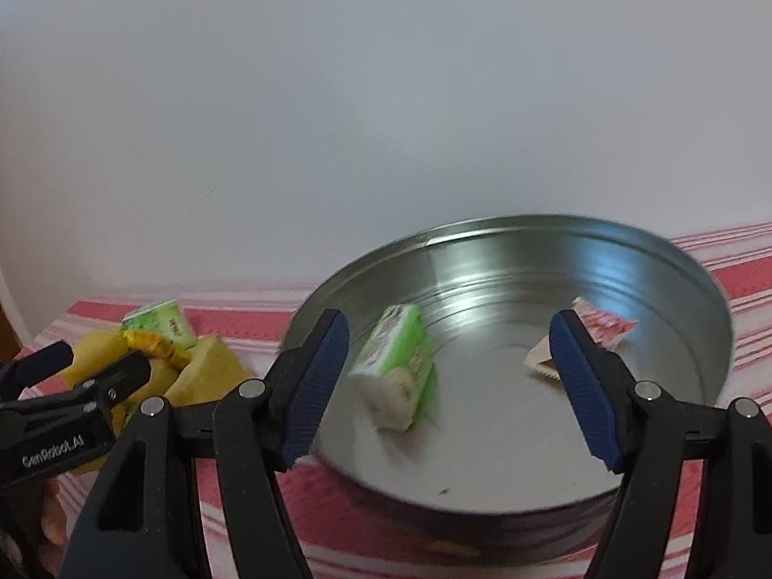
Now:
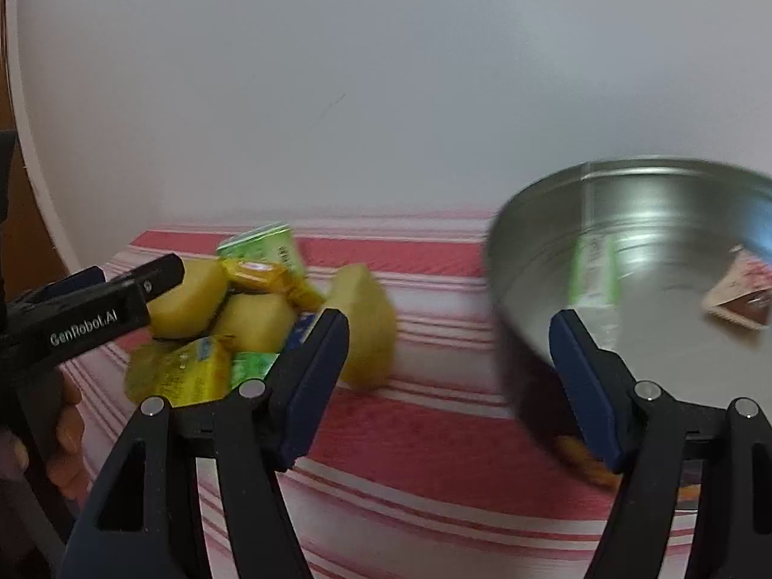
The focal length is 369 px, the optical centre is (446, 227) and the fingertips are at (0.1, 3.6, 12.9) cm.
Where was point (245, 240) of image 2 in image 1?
[144, 312]
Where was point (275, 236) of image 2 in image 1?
[167, 309]
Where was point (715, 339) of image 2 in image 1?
[538, 395]
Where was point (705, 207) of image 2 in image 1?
[545, 259]
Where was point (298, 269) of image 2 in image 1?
[185, 338]
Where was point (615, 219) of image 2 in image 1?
[451, 283]
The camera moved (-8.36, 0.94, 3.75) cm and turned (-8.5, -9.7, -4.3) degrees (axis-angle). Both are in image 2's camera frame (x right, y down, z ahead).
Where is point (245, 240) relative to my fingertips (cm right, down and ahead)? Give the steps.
Match in image 1: (144, 312)
Lens distortion: too large to triangulate
Depth by eye ≈ 29.8 cm
Right of the camera ≈ -18.1 cm
Down from the camera ≈ 1.2 cm
From the fingertips = (right, down, depth) − fingertips = (-18.1, 1.2, 29.8) − (0.1, 3.6, 12.9) = (-18.2, -2.4, 16.9) cm
Between the fingers? no
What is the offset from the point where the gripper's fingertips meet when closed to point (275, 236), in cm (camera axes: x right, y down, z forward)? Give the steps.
Match in image 1: (167, 309)
Lens distortion: too large to triangulate
Depth by eye ≈ 30.4 cm
Right of the camera ≈ -15.3 cm
Down from the camera ≈ 0.8 cm
From the fingertips = (right, down, depth) − fingertips = (-15.3, 0.8, 30.4) − (0.1, 3.6, 12.9) = (-15.4, -2.8, 17.5) cm
Between the fingers? no
